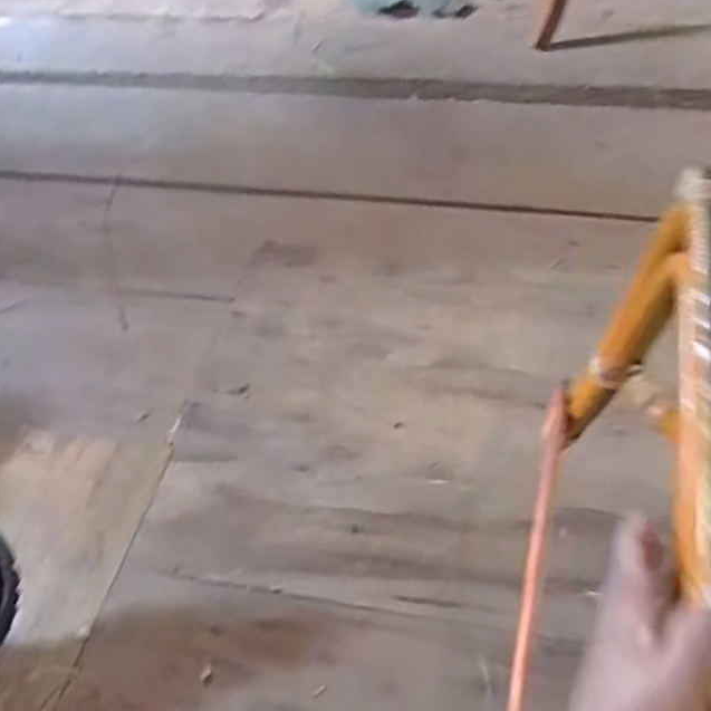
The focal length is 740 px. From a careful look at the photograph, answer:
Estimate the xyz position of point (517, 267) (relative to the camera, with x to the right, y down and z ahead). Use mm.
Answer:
(258, -140, 1150)

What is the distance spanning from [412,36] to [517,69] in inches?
10.30

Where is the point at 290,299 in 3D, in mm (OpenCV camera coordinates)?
(-100, -88, 1182)

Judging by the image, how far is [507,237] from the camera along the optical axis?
122.4cm

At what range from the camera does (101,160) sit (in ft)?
4.930

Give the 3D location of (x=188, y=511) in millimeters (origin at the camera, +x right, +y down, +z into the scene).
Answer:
(-214, 203, 978)

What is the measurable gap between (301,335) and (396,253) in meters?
0.236

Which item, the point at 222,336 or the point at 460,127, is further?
the point at 460,127

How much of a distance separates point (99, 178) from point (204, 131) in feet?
0.716

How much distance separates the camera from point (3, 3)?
2074 millimetres

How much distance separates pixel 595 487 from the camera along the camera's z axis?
92.0cm

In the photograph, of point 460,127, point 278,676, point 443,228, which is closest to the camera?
point 278,676

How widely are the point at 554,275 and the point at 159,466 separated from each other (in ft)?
2.101

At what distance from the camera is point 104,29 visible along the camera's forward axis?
187.3 cm

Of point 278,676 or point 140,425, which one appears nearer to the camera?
point 278,676

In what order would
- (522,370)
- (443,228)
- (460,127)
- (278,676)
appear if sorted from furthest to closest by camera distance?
(460,127) > (443,228) > (522,370) > (278,676)

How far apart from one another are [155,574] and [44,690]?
0.168 metres

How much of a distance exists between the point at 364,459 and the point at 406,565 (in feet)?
0.529

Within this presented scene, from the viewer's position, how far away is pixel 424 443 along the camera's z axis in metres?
1.003

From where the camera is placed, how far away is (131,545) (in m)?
0.973

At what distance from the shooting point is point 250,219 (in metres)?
1.325

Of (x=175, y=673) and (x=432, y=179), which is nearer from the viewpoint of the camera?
(x=175, y=673)

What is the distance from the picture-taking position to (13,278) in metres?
1.338
